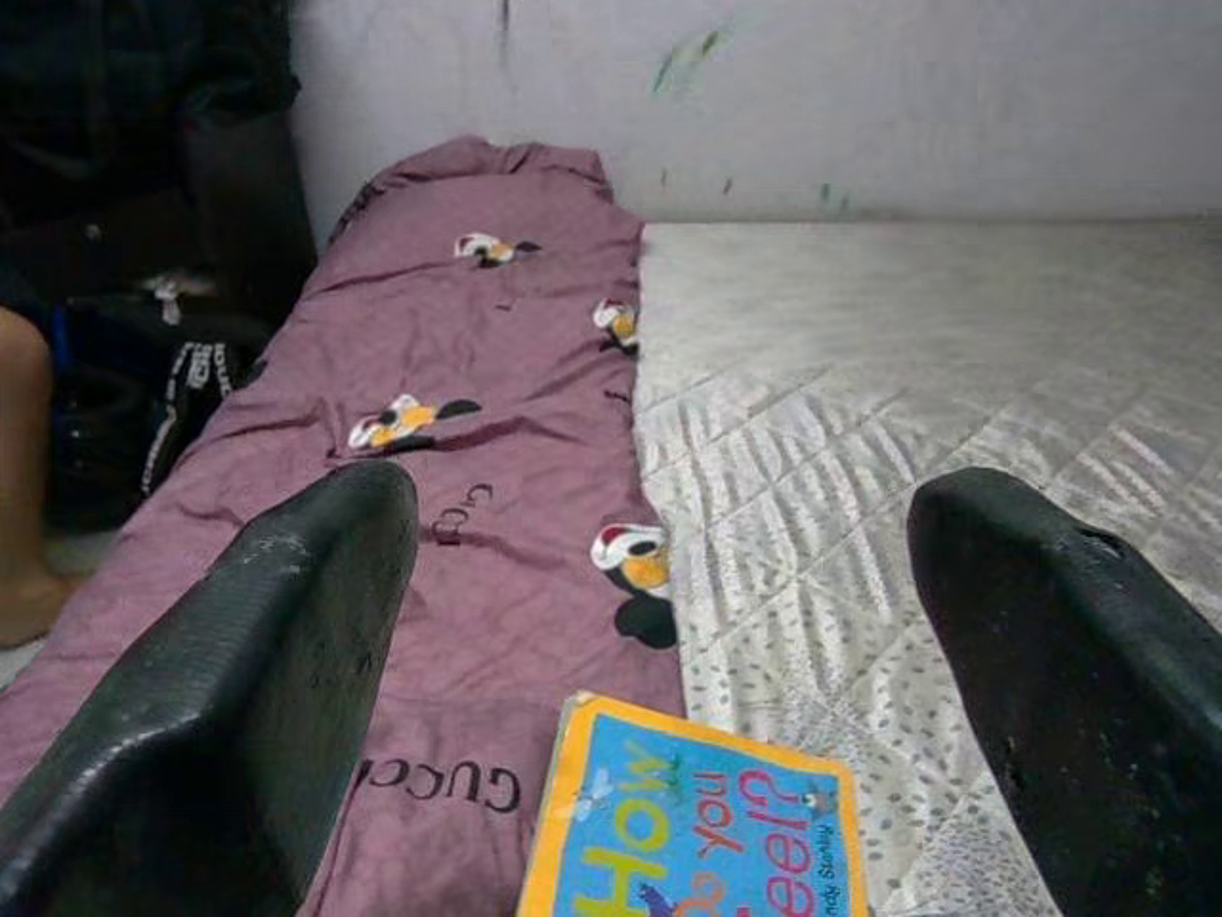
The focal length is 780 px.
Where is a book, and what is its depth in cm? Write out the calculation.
Location: (692, 820)
Edge pixels: (541, 805), (854, 805)
Apparent size = 854 - 541 = 313 px
Physical size ≈ 19.2 cm
Distance = focal length × physical size / apparent size = 780 × 19.2 / 313 = 47.8 cm
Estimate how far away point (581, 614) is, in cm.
57.8
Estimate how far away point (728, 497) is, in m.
0.73
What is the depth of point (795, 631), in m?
0.59
